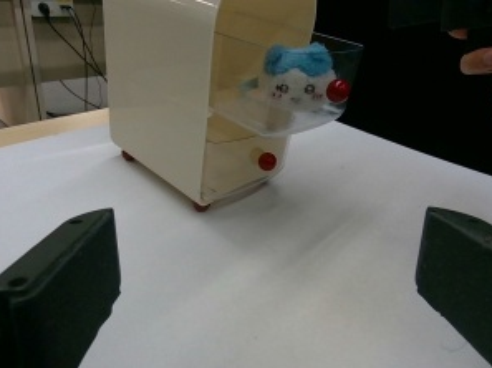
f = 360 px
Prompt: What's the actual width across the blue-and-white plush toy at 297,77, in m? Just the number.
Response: 0.041

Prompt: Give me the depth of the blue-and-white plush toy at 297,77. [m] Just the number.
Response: 0.249

